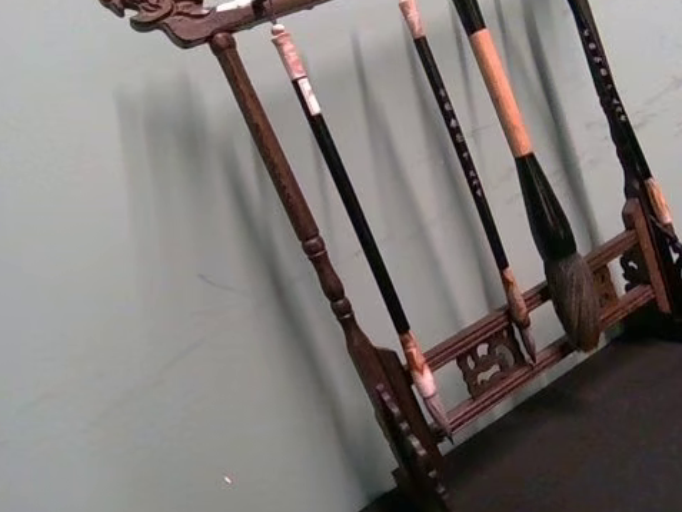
The surface at 75,236 and the surface at 299,149 are 14 cm apart.
Of the pair the surface at 75,236 and the surface at 674,123, the one farther out is the surface at 674,123.
From the viewpoint of this photo, the surface at 299,149 is 37 cm away.
The surface at 465,80 lies at roughly 38 cm from the camera.
The distance between the lens and the surface at 42,160 is 34 cm.
The z-distance from the camera to the surface at 117,332 is 36 cm.
Looking through the camera, the surface at 245,361 is about 38 cm away.
